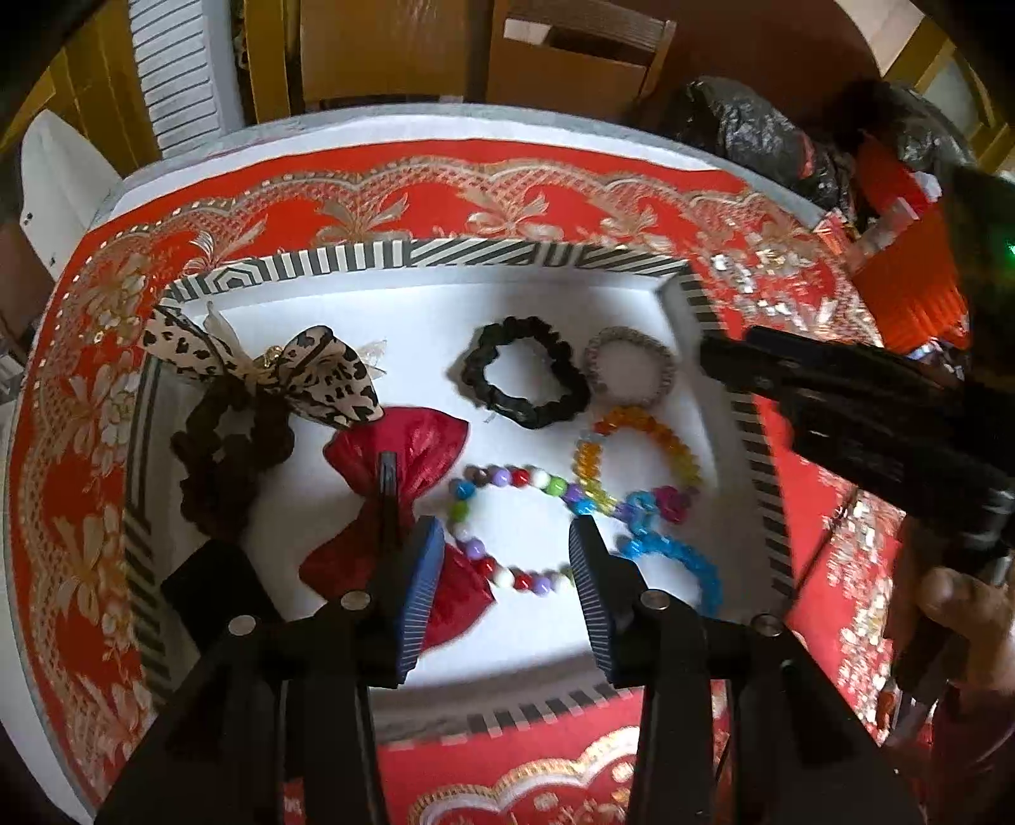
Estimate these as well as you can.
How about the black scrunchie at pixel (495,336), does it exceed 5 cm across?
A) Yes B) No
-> A
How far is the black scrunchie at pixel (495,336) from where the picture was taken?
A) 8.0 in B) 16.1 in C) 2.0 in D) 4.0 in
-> A
